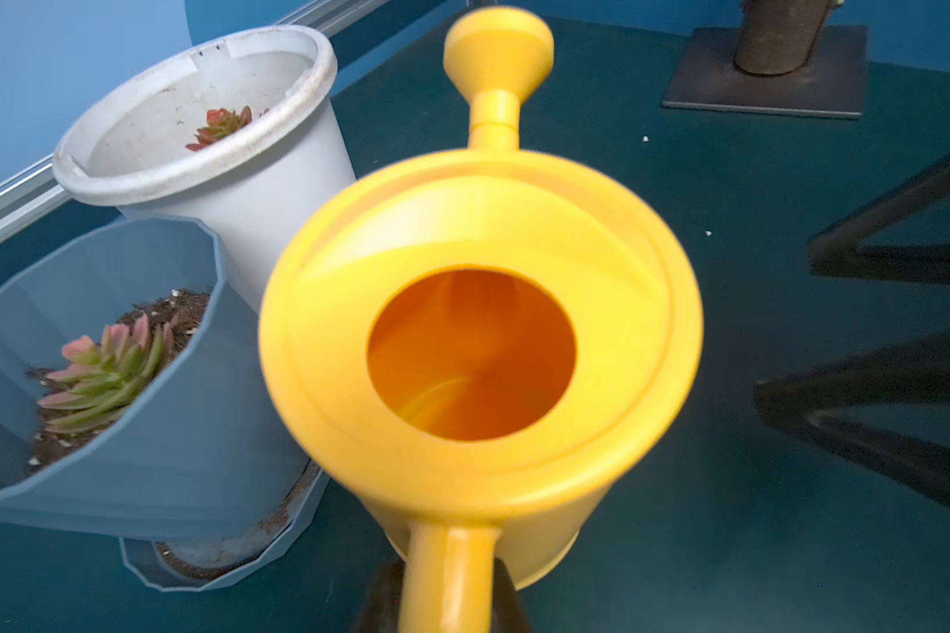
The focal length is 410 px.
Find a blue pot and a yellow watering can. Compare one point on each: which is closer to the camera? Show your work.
Blue pot: pixel (198, 464), depth: about 16.5 cm
Yellow watering can: pixel (506, 251), depth: about 9.3 cm
Comparison: 9.3 < 16.5
Closer to the camera: yellow watering can
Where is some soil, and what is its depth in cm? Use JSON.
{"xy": [185, 304], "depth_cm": 21.6}
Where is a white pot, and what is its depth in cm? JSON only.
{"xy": [251, 185], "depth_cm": 21.1}
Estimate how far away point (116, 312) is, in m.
0.23
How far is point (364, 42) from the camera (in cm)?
52.9
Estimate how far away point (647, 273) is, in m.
0.08
